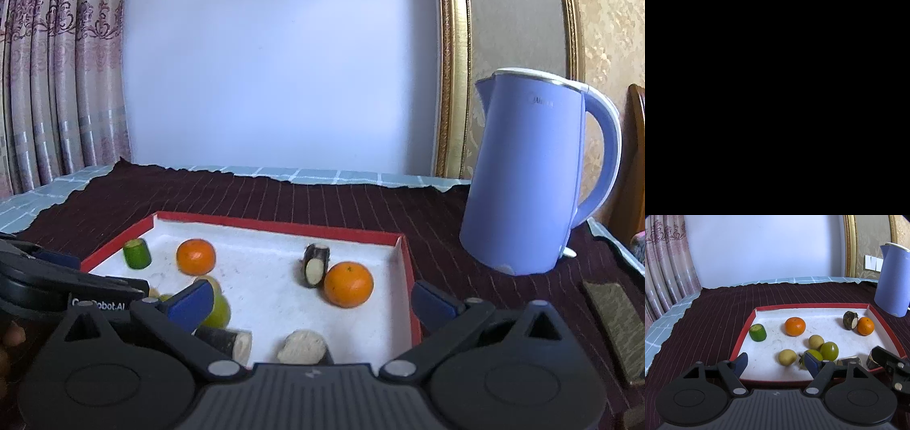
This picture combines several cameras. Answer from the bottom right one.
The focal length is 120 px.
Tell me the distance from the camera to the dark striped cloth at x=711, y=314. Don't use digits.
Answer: thirty-nine centimetres
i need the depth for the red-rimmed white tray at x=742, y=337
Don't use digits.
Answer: twenty-four centimetres
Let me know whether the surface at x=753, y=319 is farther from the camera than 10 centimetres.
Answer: yes
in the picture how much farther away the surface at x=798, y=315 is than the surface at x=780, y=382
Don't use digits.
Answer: fifteen centimetres
